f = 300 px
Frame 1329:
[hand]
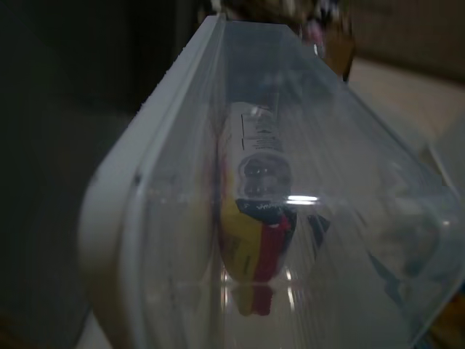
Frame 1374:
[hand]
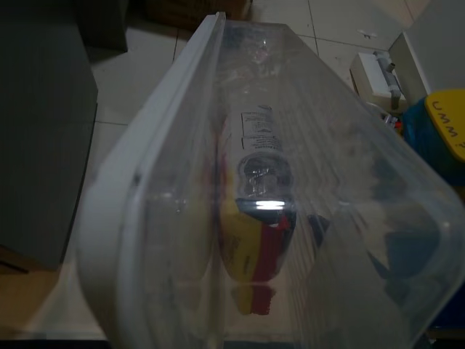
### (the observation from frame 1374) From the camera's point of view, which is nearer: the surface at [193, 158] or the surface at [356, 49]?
Looks like the surface at [193, 158].

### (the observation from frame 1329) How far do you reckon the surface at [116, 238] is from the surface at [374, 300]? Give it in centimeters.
Estimated: 9.7 cm.

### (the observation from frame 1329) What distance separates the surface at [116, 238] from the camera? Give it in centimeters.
6.3 cm.

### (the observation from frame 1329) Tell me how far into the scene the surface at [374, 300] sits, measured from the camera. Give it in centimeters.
It's about 10.9 cm away.

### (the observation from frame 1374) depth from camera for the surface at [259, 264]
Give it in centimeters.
Estimated at 10.1 cm.

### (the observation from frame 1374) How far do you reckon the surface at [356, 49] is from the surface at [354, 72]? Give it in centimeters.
Around 19.4 cm.

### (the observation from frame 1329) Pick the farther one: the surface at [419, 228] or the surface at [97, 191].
The surface at [419, 228], I'd say.

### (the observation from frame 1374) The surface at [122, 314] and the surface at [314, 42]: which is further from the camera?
Looks like the surface at [314, 42].

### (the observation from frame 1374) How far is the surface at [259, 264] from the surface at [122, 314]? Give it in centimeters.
Estimated: 5.0 cm.

